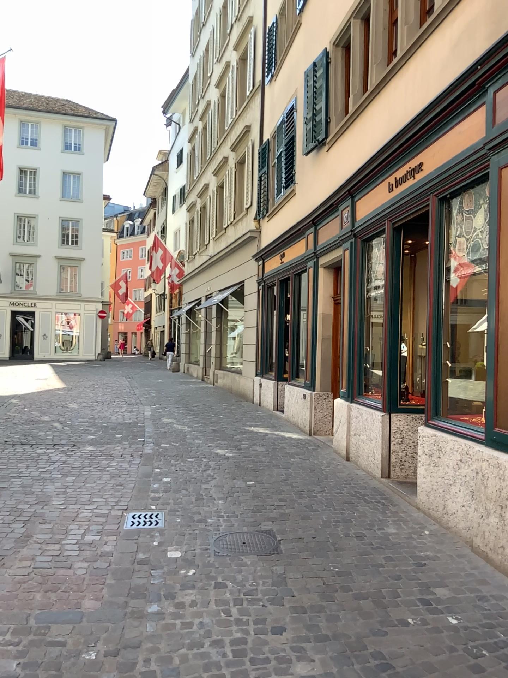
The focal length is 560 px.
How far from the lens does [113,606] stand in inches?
126

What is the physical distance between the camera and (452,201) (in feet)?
15.8

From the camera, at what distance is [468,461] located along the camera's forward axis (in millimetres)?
4258

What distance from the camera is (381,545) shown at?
4.16 meters

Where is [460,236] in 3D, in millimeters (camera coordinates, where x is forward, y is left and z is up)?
(4785, -1744, 860)

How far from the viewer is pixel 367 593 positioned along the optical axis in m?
3.40

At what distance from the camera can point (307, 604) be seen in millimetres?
3260

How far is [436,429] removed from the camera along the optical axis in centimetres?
473

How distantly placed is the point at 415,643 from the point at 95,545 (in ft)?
7.53

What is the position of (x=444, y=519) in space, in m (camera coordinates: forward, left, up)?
(4.56, -1.53, -1.47)

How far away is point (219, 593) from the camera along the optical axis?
11.1 ft

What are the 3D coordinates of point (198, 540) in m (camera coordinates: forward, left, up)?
(4.24, 0.43, -1.53)

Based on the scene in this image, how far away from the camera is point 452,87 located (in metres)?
4.48

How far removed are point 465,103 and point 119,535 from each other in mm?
4297
